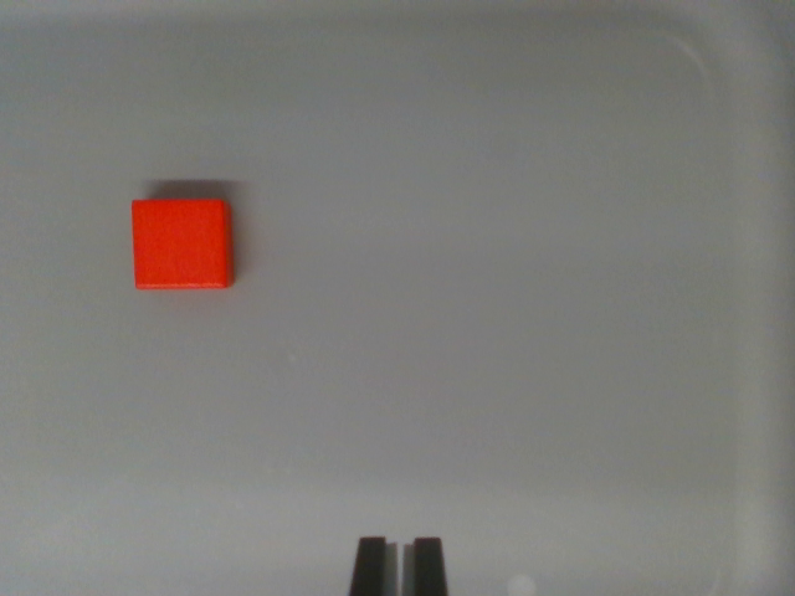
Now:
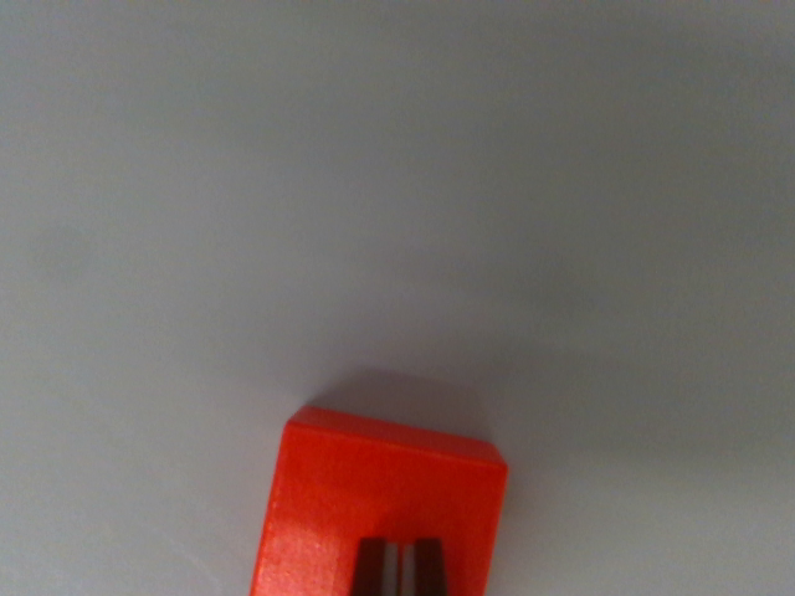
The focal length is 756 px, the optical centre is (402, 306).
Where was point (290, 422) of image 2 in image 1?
[133, 200]
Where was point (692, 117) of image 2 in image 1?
[278, 53]
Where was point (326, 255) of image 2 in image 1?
[140, 139]
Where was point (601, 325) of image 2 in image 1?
[262, 147]
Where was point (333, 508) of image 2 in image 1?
[158, 230]
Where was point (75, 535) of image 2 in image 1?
[62, 277]
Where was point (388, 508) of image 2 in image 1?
[179, 226]
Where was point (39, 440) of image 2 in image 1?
[37, 240]
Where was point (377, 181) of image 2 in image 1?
[154, 104]
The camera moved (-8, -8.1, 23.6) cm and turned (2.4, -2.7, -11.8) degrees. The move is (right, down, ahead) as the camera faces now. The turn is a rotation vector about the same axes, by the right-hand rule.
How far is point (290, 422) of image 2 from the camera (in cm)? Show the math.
In image 1: (133, 200)
Lens distortion: small
With the camera's turn undone = (133, 200) rotated by (-2.4, 2.7, 11.8) degrees = (197, 185)
Disparity in y = 185 - 422 = -237 px
Pixels from centre = 185 - 306 = -121 px
Depth = (focal length * move down - pixels from centre * move ahead) / disparity = (756 * (-8.1) - (-121) * 23.6) / (-237) = (-6123.6 - (-2855.6)) / (-237) = -3268 / (-237) = 13.8 cm
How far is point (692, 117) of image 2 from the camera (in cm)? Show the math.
In image 1: (278, 53)
Lens distortion: small
With the camera's turn undone = (278, 53) rotated by (-2.4, 2.7, 11.8) degrees = (365, 73)
Disparity in x = 365 - 692 = -327 px
Pixels from centre = 365 - 402 = -37 px
Depth = (focal length * move right - pixels from centre * move ahead) / disparity = (756 * (-8) - (-37) * 23.6) / (-327) = (-6048 - (-873.2)) / (-327) = -5174.8 / (-327) = 15.8 cm
